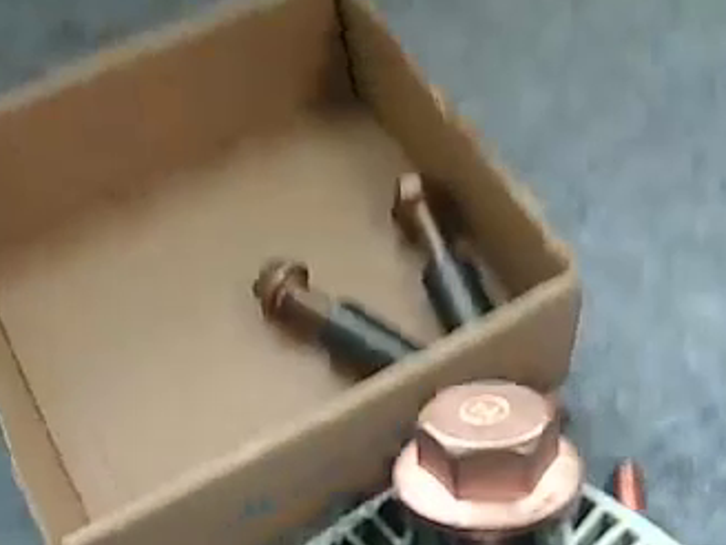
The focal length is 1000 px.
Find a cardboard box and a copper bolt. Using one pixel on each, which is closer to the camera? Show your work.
Cardboard box: pixel (100, 211), depth ≈ 34.3 cm
Copper bolt: pixel (490, 472), depth ≈ 11.3 cm
Compare the depths: 11.3 < 34.3
Closer: copper bolt
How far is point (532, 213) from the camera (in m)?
0.289
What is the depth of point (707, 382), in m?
0.320
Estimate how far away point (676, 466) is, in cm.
30.6
